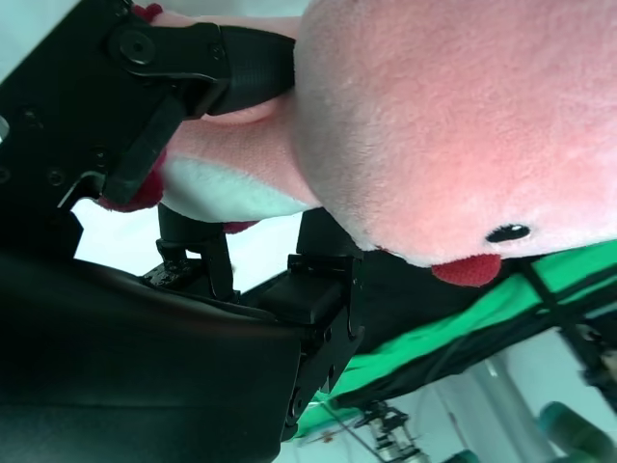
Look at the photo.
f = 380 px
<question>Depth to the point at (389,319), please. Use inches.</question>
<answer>32.6 inches</answer>
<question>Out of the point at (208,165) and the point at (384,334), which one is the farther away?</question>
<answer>the point at (384,334)</answer>
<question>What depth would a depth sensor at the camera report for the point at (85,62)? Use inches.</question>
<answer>2.5 inches</answer>
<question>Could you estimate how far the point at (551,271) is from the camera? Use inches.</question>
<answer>25.8 inches</answer>
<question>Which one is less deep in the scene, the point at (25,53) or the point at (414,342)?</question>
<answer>the point at (25,53)</answer>
